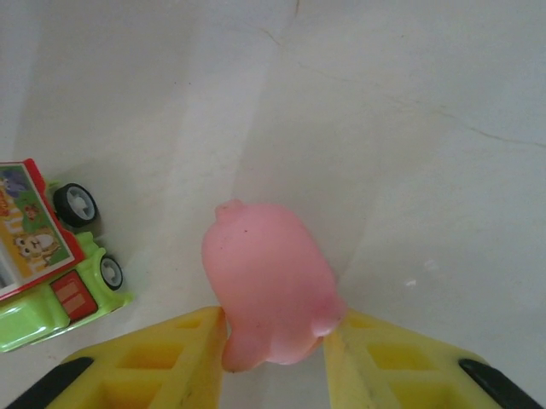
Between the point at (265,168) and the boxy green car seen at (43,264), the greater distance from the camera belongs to the point at (265,168).
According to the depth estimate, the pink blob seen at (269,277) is 8.7 cm from the camera.
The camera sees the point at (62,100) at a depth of 10.0 cm.
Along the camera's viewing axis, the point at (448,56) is 9.4 cm out.
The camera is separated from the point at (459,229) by 10.0 cm.
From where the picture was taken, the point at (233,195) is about 10.2 cm away.
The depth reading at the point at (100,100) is 9.9 cm.
